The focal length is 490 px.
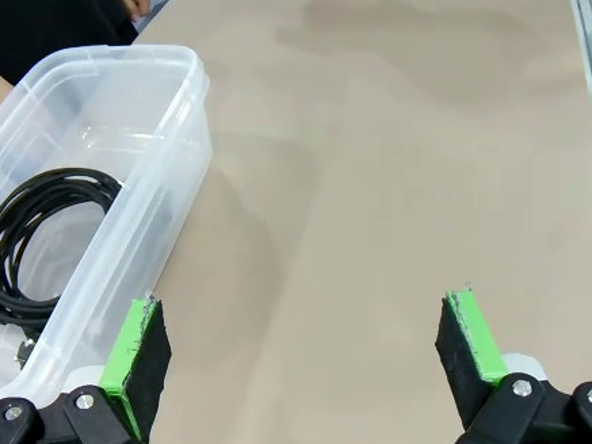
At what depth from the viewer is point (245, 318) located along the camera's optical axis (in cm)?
39.0

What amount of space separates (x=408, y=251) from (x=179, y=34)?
44.4 cm

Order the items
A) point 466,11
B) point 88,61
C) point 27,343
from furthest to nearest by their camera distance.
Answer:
point 466,11, point 88,61, point 27,343

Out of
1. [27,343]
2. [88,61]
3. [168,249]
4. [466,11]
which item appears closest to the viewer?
[27,343]

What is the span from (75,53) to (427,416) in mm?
468

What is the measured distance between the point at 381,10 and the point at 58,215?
0.469 m

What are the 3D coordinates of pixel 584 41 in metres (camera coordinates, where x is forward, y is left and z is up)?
(0.738, -0.519, 0.325)

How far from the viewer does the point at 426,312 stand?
372 mm

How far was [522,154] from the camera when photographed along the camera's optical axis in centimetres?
44.3

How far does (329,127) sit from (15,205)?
12.49 inches

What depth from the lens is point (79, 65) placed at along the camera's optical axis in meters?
0.456

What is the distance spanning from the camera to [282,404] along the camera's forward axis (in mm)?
348

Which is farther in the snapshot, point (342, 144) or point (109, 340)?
point (342, 144)

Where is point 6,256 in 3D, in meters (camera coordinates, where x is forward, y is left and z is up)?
(0.404, 0.270, -0.033)

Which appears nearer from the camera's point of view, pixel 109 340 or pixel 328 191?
pixel 109 340

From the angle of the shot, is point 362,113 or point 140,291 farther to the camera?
point 362,113

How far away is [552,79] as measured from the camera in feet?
1.624

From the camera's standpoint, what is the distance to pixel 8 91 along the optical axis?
23.20 inches

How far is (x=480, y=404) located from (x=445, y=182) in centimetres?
35.6

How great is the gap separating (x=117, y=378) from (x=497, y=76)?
52.3 centimetres

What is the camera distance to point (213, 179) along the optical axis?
47.6 cm

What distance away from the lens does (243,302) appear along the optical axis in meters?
0.399

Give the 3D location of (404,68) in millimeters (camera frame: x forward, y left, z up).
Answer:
(530, -123, 174)
